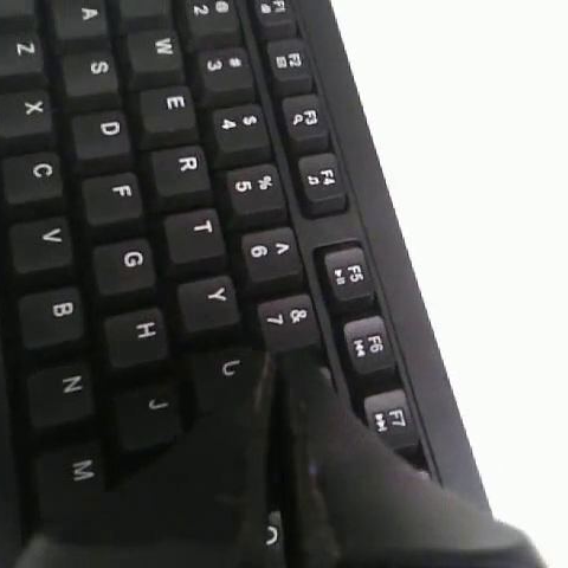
the keyboard at (143, 198) left-right relation to gripper: left
tool tip to the keyboard at (143, 198) along axis: 2.1 inches
the keyboard at (143, 198) height off gripper centerline, wrist view: up by 1.3 inches
